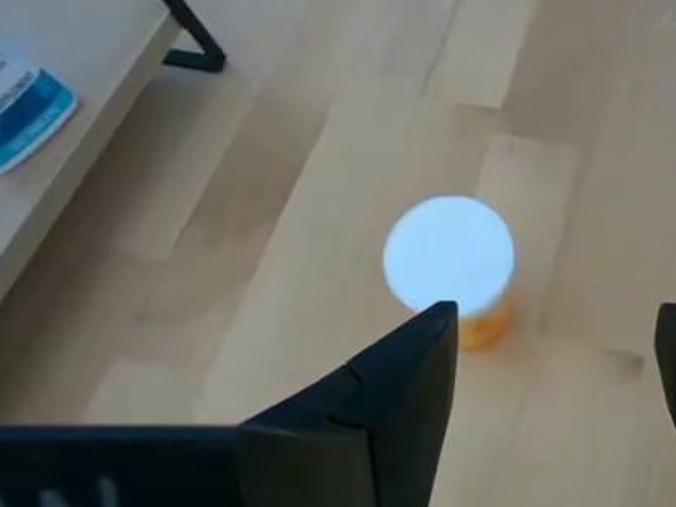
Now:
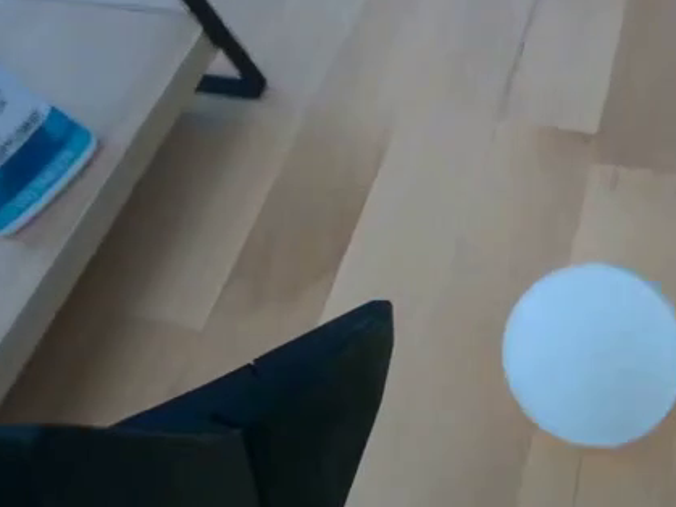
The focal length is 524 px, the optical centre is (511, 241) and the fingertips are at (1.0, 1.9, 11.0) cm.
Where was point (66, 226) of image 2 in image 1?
[50, 171]
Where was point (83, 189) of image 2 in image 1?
[65, 139]
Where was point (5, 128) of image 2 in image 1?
[4, 83]
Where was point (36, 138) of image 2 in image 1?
[28, 93]
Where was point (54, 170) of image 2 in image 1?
[42, 121]
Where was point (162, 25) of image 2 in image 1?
[134, 6]
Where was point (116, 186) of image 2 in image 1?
[93, 139]
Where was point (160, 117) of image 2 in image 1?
[132, 83]
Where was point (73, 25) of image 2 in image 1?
[58, 3]
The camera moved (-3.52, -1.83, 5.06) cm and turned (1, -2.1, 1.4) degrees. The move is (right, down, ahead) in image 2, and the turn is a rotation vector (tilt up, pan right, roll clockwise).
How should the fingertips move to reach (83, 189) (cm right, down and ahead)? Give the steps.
Match in image 1: (65, 139)
Lens distortion: small
With the camera's turn undone = (65, 139) rotated by (-1, 2.1, -1.4) degrees = (96, 162)
Parallax in y = 162 - 189 = -27 px
Pixels from centre = 162 - 241 = -79 px
Depth = (focal length * move down - pixels from centre * move ahead) / parallax = (524 * (-1.83) - (-79) * 5.06) / (-27) = (-958.92 - (-399.74)) / (-27) = -559.18 / (-27) = 20.7 cm
Right of the camera: about -17.2 cm
Down from the camera: about -2.1 cm
Offset = (right, down, depth) - fingertips = (-17.2, -2.1, 20.7) - (1.0, 1.9, 11.0) = (-18.2, -4.0, 9.7) cm
Between the fingers? no
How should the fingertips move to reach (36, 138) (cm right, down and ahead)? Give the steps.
Match in image 1: (28, 93)
Lens distortion: small
With the camera's turn undone = (28, 93) rotated by (-1, 2.1, -1.4) degrees = (61, 119)
Parallax in x = 61 - 36 = 25 px
Pixels from centre = 61 - 511 = -450 px
Depth = (focal length * move right - pixels from centre * move ahead) / parallax = (524 * (-3.52) - (-450) * 5.06) / 25 = (-1844.48 - (-2277)) / 25 = 432.52 / 25 = 17.3 cm
Right of the camera: about -15.9 cm
Down from the camera: about -3.4 cm
Offset = (right, down, depth) - fingertips = (-15.9, -3.4, 17.3) - (1.0, 1.9, 11.0) = (-16.9, -5.3, 6.3) cm
Between the fingers? no
